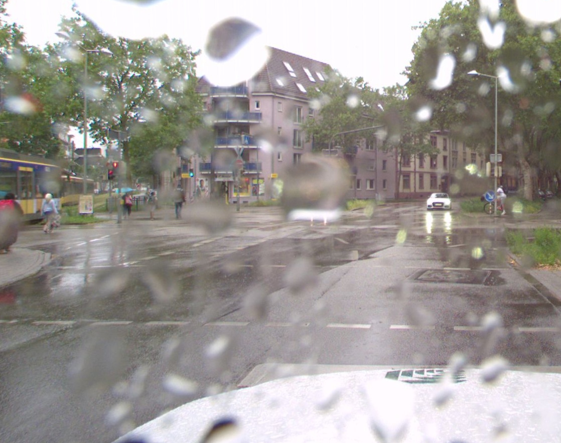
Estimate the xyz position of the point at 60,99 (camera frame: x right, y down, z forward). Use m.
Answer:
(-13.65, -8.07, 36.90)

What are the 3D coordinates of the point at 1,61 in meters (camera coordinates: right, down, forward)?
(-4.36, -2.64, 9.47)

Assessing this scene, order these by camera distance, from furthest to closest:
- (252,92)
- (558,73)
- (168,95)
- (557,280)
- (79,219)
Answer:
(252,92), (168,95), (79,219), (557,280), (558,73)

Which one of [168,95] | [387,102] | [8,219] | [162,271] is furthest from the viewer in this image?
[387,102]

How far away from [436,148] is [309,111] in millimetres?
19178

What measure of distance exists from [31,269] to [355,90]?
158ft

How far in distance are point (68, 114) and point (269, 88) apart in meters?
24.2

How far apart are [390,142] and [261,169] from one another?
57.9 ft

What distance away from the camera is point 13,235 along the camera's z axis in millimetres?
14763

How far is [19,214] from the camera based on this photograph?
1469 centimetres

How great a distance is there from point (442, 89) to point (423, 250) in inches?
995

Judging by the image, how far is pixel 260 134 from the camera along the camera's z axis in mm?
55700

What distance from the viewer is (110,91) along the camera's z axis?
44.6 meters

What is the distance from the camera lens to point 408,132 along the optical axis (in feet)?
198

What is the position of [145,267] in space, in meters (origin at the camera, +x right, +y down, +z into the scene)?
(-2.42, 0.86, 10.71)

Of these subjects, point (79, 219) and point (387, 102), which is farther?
point (387, 102)

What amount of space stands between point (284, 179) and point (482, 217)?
3328 centimetres

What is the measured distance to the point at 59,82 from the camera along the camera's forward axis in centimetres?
3551

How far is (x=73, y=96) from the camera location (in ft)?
122

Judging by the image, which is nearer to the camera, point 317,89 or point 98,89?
point 98,89

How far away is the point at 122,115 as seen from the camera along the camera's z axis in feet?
137

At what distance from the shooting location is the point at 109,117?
129 ft
